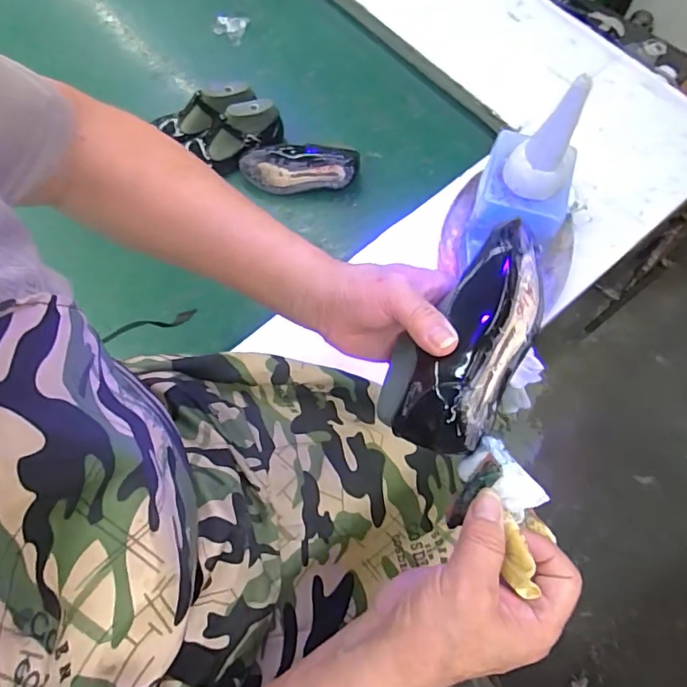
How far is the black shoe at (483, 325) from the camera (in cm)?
36.2
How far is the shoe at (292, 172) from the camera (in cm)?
80.7
